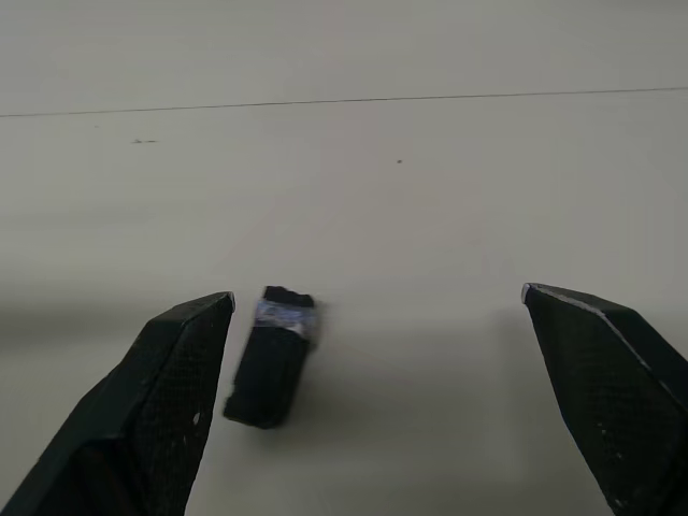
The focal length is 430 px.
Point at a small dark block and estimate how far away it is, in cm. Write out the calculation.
Pixel: (271, 355)
Edge pixels: (253, 426), (296, 293)
Span in the image = √((296 − 253)² + (426 − 293)²) = 140 px
Actual span ≈ 3.6 cm
Distance = focal length × actual span / span in the image = 430 × 3.6 / 140 = 11.1 cm
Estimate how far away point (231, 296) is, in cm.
9.9
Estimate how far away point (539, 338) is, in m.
0.10
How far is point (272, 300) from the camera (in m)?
0.12
